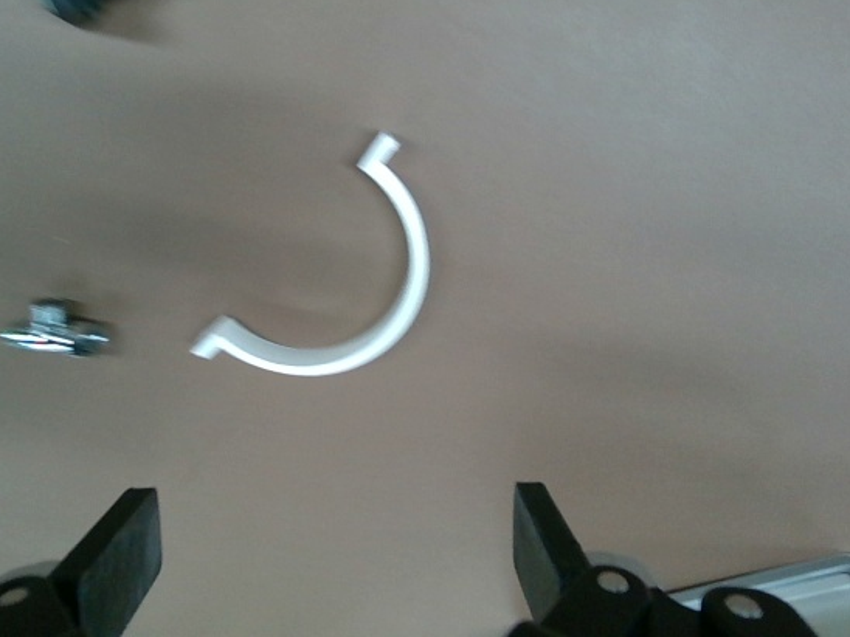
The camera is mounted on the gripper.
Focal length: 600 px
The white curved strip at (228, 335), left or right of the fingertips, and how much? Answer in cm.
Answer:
Left 9.1 centimetres
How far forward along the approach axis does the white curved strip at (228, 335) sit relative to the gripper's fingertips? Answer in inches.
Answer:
9.7 inches
